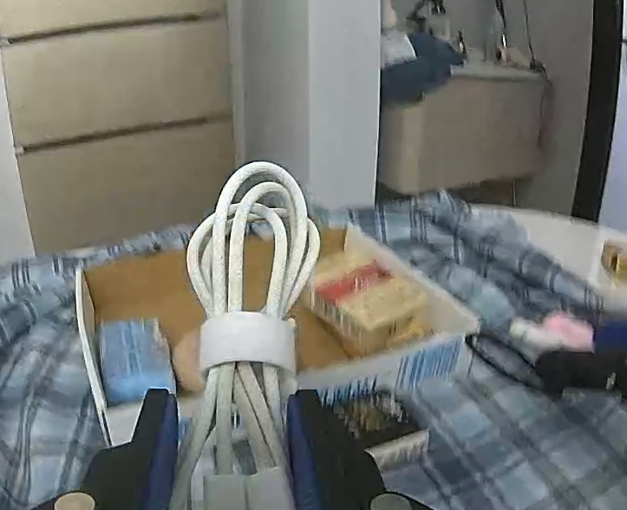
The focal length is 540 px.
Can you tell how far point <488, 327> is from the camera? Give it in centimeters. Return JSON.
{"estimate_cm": 40.9}
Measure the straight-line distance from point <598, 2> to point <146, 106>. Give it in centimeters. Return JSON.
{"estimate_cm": 174.9}
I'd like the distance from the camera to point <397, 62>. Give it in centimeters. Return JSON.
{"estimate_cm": 151.3}
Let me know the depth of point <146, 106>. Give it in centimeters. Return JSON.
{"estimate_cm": 113.3}
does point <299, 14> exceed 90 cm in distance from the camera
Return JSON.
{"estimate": true}
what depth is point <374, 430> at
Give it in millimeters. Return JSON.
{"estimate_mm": 271}
